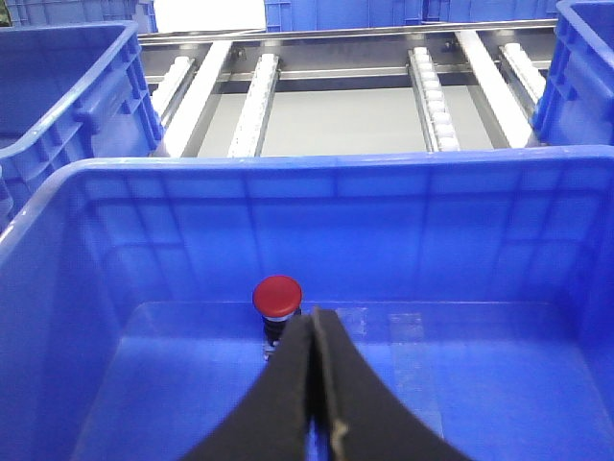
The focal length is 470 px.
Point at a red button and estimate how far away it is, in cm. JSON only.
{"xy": [278, 295], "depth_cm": 36.8}
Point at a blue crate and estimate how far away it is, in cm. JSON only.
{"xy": [463, 264], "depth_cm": 40.8}
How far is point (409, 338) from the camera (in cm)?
42.0
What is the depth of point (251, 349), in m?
0.425
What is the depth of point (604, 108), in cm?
45.5
